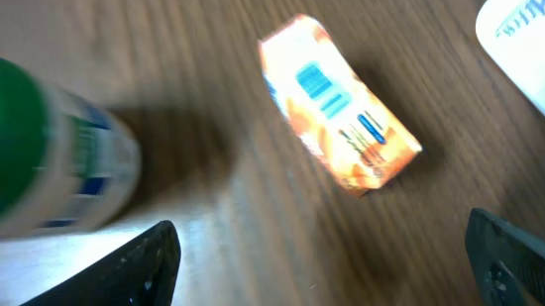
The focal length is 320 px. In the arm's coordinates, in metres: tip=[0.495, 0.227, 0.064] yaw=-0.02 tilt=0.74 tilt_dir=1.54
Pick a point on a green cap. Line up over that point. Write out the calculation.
Green cap: at (23, 103)
Where the gripper would land: (312, 238)
Offset right in the picture ≈ -0.097 m
Offset up in the picture ≈ 0.042 m
Picture right, in the arm's axes = (cos(yaw), sin(yaw)) = (cos(-0.02), sin(-0.02)) = (1.000, -0.020)
Picture up, in the arm's axes = (-sin(yaw), cos(yaw)) = (0.020, 1.000)
Move = offset right · picture right + offset up · picture up = -0.097 · (1.000, -0.020) + 0.042 · (0.020, 1.000) = (-0.096, 0.044) m
Goal = tip + move = (0.495, 0.227) + (-0.096, 0.044) = (0.399, 0.271) m
Length of the move = √((-0.096)² + 0.044²) = 0.106 m
Lined up to begin with (within 0.02 m)? 0.106 ≥ 0.02, so no
